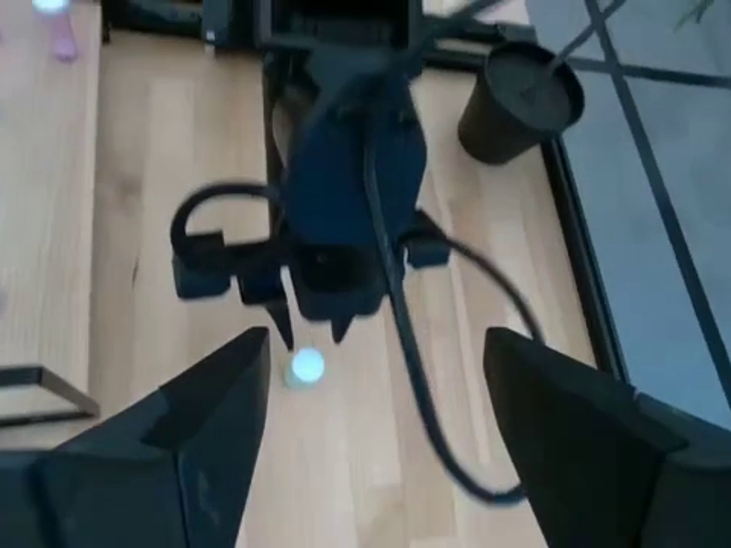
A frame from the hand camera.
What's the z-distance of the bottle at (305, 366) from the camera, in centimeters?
Depth: 39.9 centimeters.

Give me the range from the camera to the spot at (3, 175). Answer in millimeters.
Approximately 390 millimeters.

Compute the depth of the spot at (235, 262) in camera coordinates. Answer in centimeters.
Roughly 29.4 centimeters from the viewpoint.

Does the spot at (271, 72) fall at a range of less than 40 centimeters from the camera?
yes

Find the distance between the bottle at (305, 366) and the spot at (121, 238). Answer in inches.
Close to 8.6 inches.

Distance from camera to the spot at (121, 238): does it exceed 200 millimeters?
yes

